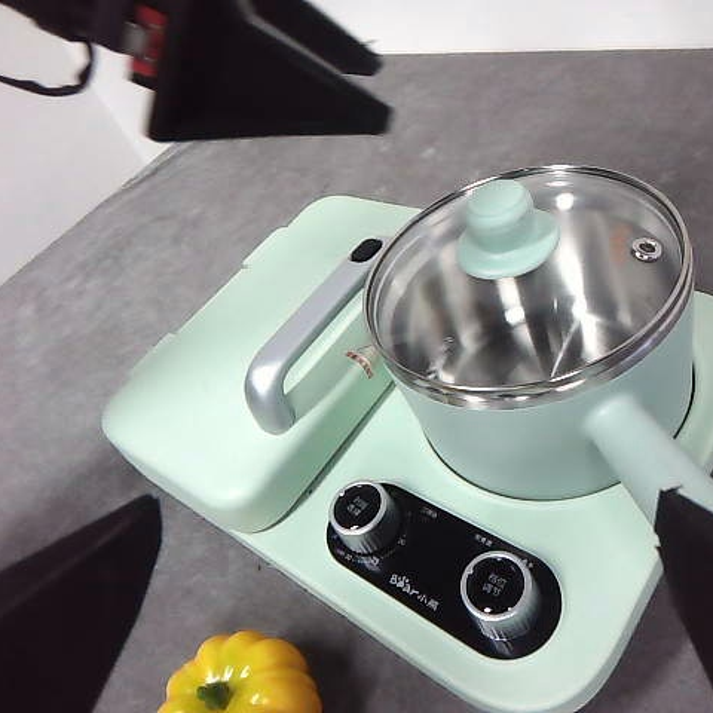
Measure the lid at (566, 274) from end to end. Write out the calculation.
Physical span ≈ 14.7 cm
Edge pixels: (372, 333), (687, 239)
Span in the image = √((687 − 372)² + (333 − 239)²) = 329 px
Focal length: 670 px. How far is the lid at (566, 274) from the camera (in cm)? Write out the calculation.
Distance from the camera = focal length × physical span ÷ span in the image = 670 × 14.7 ÷ 329 = 29.9 cm
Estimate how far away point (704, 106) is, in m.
0.601
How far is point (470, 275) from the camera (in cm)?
32.9
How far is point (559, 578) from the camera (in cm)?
30.9
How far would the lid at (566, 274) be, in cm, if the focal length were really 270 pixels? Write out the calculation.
Distance from the camera = focal length × physical span ÷ span in the image = 270 × 14.7 ÷ 329 = 12.1 cm
